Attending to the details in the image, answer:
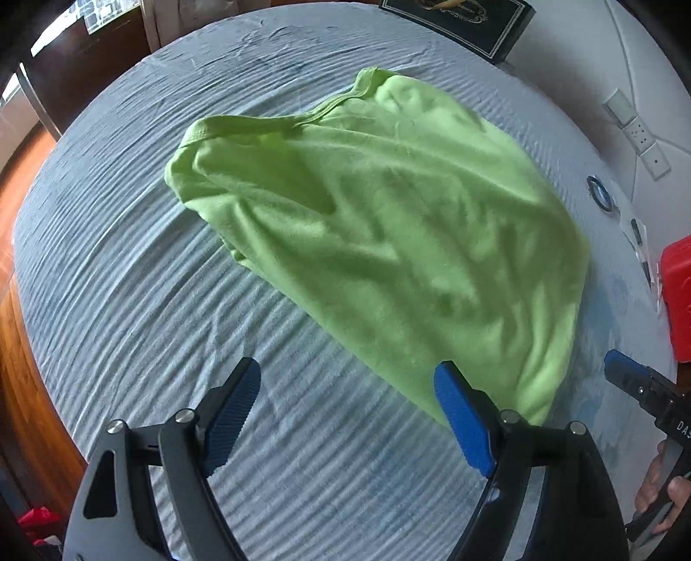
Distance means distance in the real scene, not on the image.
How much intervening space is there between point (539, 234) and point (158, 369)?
257 mm

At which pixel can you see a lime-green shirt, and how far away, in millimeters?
[380,242], 141 millimeters

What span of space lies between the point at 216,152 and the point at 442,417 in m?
0.200

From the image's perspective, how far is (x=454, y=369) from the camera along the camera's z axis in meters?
0.097

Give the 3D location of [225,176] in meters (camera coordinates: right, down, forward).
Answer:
(-0.066, -0.064, 0.127)

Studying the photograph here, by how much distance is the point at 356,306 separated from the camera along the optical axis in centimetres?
13.6

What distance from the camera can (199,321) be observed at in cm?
12.9

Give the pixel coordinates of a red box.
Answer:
(678, 298)

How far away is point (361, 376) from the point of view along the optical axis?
135 mm

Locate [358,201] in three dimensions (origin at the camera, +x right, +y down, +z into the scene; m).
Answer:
(0.008, -0.051, 0.143)

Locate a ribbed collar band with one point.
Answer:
[259, 123]

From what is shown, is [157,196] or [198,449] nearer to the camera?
[198,449]

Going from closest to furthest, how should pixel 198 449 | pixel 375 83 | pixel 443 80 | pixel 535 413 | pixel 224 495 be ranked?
pixel 198 449 < pixel 224 495 < pixel 535 413 < pixel 375 83 < pixel 443 80

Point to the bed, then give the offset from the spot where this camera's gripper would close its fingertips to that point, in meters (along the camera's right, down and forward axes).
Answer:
[129,276], offset (-0.134, -0.044, -0.004)

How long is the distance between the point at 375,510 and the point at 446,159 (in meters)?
0.225

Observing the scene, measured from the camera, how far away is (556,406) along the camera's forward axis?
150 mm

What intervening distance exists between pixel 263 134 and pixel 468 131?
15.1 cm

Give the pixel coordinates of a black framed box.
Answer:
(457, 22)

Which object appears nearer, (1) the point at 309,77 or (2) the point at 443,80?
(1) the point at 309,77

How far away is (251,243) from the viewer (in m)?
0.132

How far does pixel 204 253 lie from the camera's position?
13.9 centimetres

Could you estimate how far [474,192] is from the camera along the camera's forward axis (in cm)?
14.6
